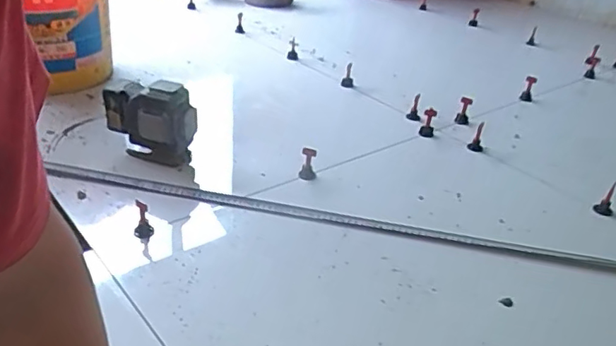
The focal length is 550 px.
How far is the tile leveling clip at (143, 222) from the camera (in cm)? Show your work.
Edges: (145, 203), (143, 241)
Physical span ≈ 5.6 cm
Span in the image = √((145 − 143)² + (241 − 203)²) = 38 px
Depth = focal length × physical span ÷ span in the image = 550 × 5.6 ÷ 38 = 81.1 cm
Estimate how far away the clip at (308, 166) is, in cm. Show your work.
Edges: (307, 147), (307, 181)
Physical span ≈ 6.1 cm
Span in the image = 181 − 147 = 34 px
Depth = focal length × physical span ÷ span in the image = 550 × 6.1 ÷ 34 = 98.7 cm
